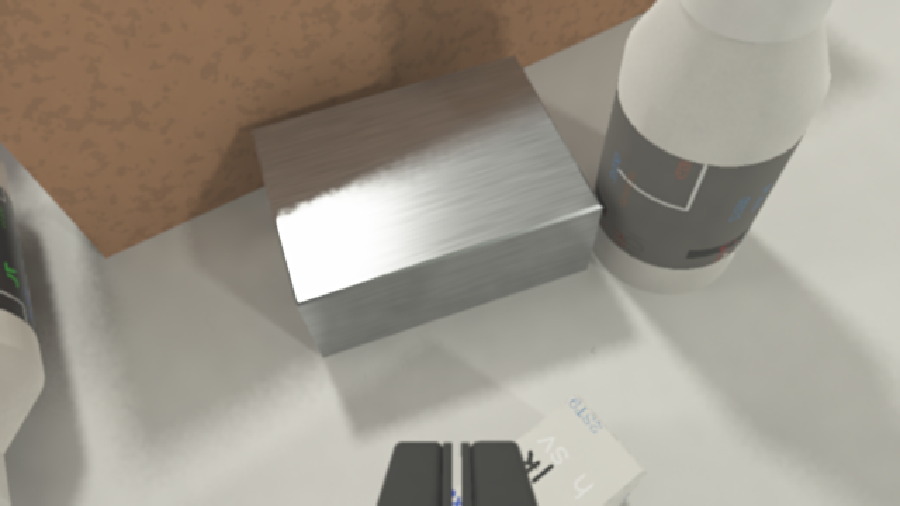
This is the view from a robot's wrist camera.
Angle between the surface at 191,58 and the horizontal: 90°
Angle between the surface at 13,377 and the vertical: 5°
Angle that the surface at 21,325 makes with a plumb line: 3°
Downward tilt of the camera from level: 59°
